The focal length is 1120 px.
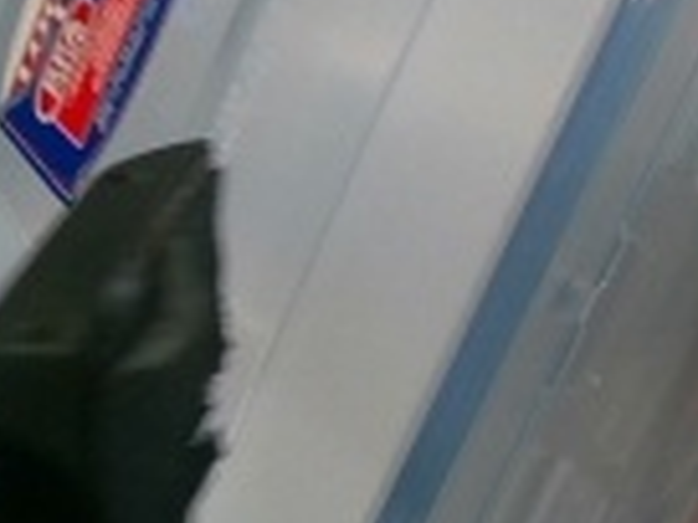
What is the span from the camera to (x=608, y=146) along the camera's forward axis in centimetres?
8.2

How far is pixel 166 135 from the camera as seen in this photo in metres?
0.138

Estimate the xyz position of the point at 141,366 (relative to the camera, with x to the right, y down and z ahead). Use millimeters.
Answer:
(-15, 7, 82)

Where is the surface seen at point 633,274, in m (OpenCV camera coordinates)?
(0.023, 0.001, 0.088)

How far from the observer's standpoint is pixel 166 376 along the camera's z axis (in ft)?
0.280

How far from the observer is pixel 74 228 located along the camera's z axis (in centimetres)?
9.1

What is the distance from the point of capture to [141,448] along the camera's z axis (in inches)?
3.24

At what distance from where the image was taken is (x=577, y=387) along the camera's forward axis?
8.9 cm

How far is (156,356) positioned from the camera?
0.275 feet

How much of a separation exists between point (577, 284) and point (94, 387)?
0.036 metres

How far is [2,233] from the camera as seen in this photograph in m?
0.172

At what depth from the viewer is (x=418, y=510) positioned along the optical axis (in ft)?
0.294

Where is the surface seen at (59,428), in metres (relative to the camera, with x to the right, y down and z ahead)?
(-0.019, 0.011, 0.077)
